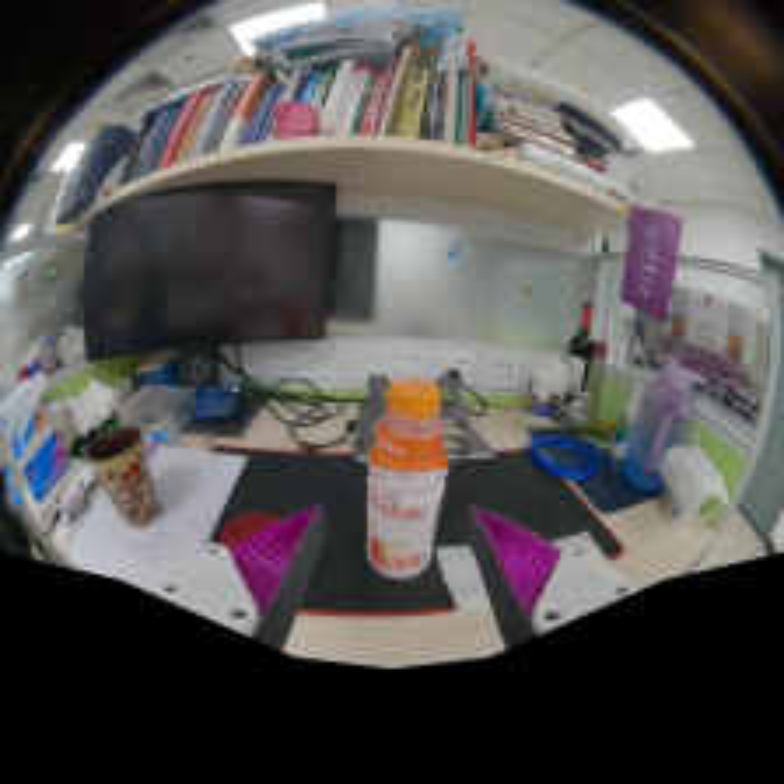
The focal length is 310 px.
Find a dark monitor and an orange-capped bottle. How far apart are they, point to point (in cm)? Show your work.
Dark monitor: pixel (222, 264), depth ≈ 46.4 cm
Orange-capped bottle: pixel (407, 460), depth ≈ 20.9 cm
Gap across the image ≈ 43.1 cm
Depth gap = 46.4 - 20.9 = 25.5 cm
Distance = √(gap across the image² + depth gap²) = √(43.1² + 25.5²) = 50.1 cm
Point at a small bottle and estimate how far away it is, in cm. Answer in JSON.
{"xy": [582, 348], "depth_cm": 61.9}
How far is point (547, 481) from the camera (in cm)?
42.8
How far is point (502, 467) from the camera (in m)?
0.469
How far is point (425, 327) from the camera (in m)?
0.666
